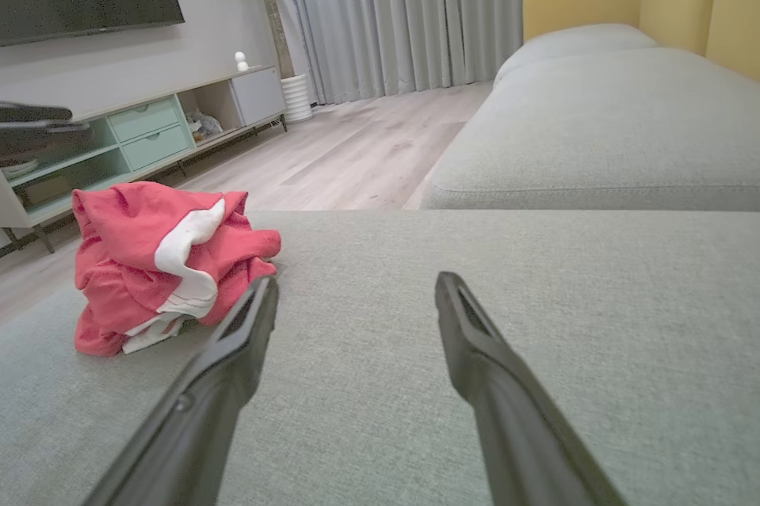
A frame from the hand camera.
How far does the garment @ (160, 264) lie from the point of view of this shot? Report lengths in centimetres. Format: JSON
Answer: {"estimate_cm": 25.3}
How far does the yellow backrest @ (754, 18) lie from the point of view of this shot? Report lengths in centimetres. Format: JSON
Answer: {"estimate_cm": 81.4}
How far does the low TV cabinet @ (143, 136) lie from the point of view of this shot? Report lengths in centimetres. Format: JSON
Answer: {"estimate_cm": 208.7}
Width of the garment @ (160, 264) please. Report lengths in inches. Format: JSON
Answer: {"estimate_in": 4.5}
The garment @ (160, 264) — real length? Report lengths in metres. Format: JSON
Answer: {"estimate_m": 0.161}
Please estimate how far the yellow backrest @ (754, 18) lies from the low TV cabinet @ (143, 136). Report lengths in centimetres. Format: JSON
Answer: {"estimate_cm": 237.9}
